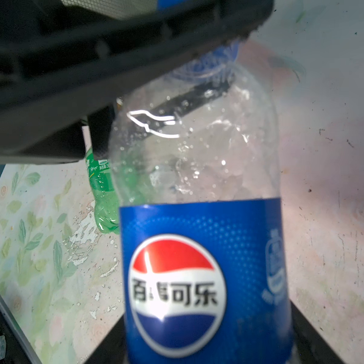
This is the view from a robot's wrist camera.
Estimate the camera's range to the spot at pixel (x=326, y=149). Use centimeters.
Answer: 20.5 centimeters.
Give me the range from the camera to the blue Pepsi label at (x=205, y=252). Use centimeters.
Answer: 4.8 centimeters.
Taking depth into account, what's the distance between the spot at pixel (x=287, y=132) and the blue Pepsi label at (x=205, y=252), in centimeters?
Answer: 22.8 centimeters.
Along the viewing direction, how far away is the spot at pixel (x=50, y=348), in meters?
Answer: 0.354 meters.
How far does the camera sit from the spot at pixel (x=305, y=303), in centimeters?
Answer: 18.7 centimeters.
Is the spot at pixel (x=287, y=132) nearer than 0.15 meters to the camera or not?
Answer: No.
